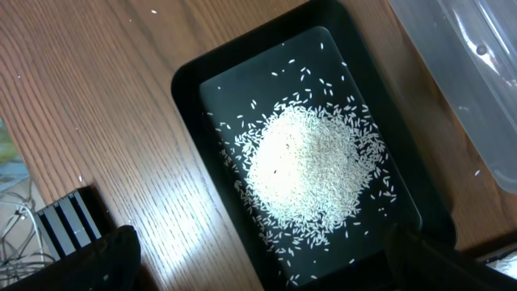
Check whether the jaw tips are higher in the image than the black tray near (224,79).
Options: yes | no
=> no
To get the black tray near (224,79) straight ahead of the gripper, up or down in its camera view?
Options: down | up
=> up
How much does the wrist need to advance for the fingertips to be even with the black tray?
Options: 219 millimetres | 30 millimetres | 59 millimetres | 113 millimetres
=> 219 millimetres
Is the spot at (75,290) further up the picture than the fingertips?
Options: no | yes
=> no
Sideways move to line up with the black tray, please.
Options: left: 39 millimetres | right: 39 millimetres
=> left: 39 millimetres
